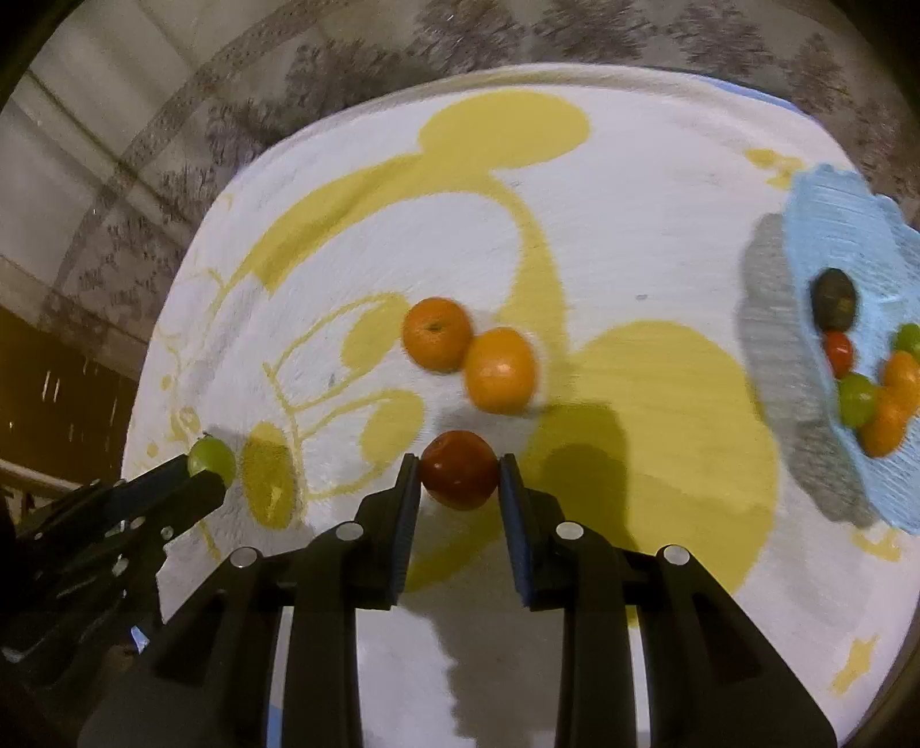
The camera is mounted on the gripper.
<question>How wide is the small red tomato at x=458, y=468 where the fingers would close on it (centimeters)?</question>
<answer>2.9 cm</answer>
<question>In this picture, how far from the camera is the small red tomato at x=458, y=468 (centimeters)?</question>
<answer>11.7 cm</answer>
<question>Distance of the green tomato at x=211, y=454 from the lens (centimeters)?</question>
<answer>14.1 cm</answer>
